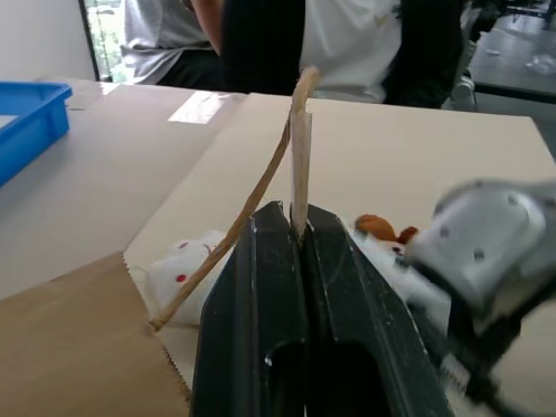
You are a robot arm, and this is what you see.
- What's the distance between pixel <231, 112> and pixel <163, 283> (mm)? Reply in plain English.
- The estimated distance from pixel <163, 283> to pixel <231, 112> is 411 mm.
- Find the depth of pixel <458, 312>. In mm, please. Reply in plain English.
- The distance between the lens and pixel <458, 312> is 205 mm.
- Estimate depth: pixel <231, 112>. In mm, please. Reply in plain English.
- The range from the camera to pixel <231, 112> is 642 mm.
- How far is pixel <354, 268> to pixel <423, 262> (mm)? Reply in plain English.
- Measured point to point, pixel <354, 268> and pixel <423, 262> are 159 mm apart.
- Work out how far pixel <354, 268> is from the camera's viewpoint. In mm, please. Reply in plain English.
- From the viewpoint of this photo, pixel <354, 268> is 70 mm away.
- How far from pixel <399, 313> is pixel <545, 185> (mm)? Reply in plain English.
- Pixel <399, 313> lies at a distance from pixel <545, 185> of about 188 mm.
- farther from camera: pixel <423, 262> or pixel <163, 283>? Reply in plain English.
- Between pixel <423, 262> and pixel <163, 283>, the one lying at greater depth is pixel <163, 283>.
